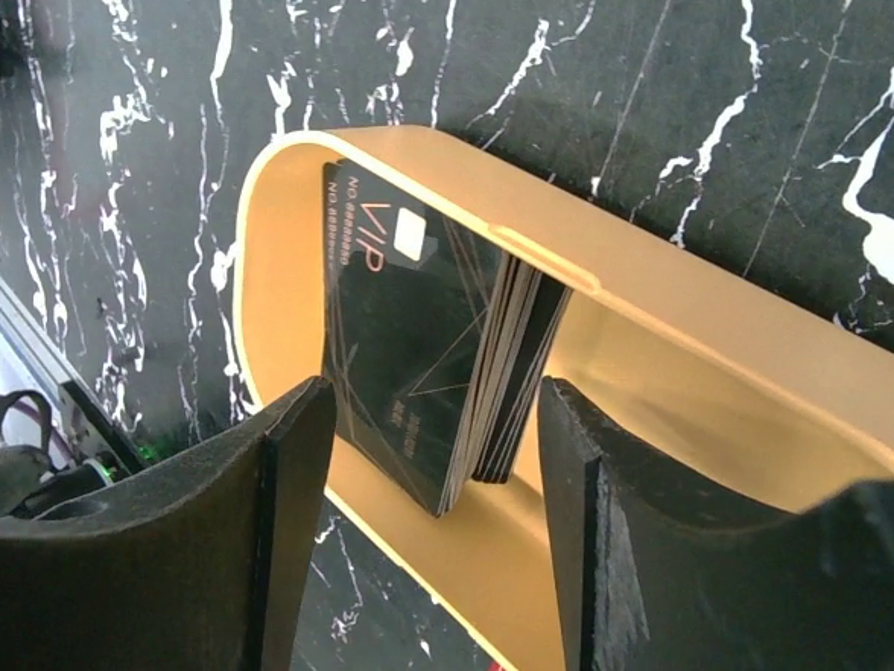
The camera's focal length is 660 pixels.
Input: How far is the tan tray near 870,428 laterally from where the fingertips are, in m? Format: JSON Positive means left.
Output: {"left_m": -0.064}
